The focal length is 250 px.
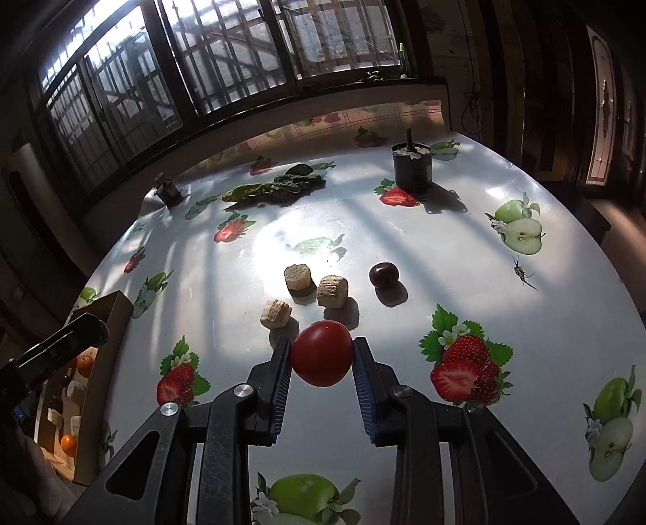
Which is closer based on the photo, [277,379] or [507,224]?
[277,379]

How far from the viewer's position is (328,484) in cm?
12.3

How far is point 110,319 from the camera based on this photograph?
0.251 m

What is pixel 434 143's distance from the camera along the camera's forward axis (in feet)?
1.370

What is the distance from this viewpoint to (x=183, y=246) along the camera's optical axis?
1.254ft

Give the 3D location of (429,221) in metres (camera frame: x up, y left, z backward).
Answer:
(0.069, -0.133, -0.271)

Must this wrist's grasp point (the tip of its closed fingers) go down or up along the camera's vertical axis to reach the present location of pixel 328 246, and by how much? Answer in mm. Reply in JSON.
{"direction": "up", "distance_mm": 73}

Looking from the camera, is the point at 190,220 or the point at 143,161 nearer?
the point at 190,220

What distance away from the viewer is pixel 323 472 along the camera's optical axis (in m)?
0.130

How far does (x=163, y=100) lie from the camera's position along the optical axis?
0.945 meters

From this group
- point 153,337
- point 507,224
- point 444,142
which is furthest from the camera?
point 444,142

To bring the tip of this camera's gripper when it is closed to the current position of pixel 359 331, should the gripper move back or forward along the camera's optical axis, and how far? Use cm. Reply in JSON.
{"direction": "forward", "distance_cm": 7.1}

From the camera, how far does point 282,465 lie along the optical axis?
0.138 m

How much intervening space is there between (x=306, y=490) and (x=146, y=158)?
177.7 centimetres

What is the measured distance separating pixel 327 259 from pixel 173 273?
0.800 ft

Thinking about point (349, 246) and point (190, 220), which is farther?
point (190, 220)

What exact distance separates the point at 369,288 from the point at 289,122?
1.102m

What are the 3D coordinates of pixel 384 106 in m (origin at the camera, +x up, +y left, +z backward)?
(0.394, -0.151, -0.454)

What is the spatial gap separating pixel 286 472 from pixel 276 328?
12.7 cm

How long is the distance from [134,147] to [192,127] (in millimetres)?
523

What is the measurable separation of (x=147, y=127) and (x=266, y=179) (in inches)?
53.93

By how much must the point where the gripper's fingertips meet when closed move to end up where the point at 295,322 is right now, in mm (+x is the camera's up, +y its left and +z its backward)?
(-3, 22, -93)

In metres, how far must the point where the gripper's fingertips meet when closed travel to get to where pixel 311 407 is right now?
0.069

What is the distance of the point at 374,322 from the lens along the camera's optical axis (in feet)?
0.662

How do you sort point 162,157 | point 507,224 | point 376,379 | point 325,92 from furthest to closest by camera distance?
point 162,157, point 325,92, point 507,224, point 376,379

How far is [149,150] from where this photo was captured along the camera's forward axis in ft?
3.754

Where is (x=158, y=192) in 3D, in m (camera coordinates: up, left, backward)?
(0.238, 0.444, -0.553)
